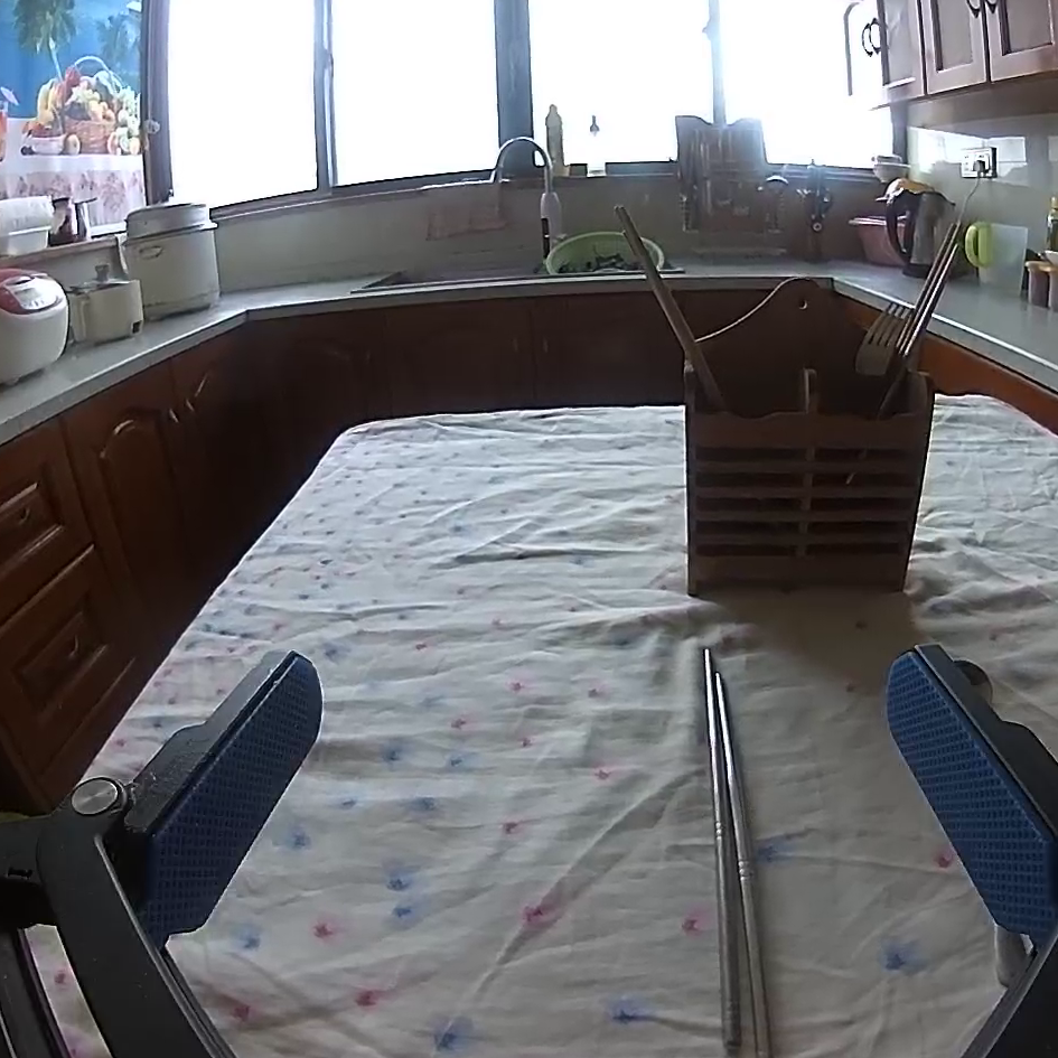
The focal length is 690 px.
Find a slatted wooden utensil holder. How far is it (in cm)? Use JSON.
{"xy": [801, 488], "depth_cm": 39.0}
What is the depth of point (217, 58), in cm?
192.7
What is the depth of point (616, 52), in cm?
200.7
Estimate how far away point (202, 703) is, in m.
0.316
